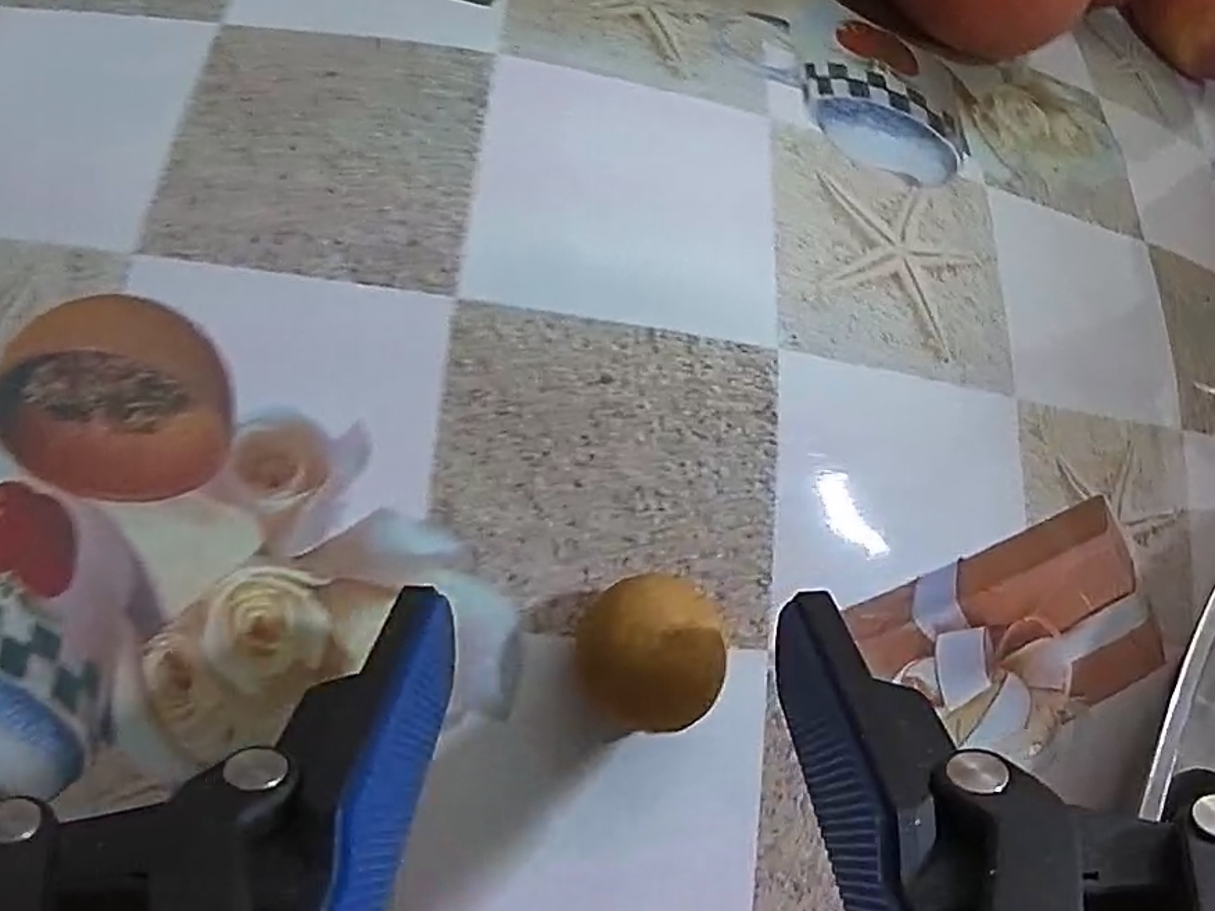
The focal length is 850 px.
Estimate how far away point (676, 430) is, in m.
0.167
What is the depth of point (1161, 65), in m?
0.280
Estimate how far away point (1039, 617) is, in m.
0.174
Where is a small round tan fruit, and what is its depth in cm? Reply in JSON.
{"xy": [649, 635], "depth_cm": 13.3}
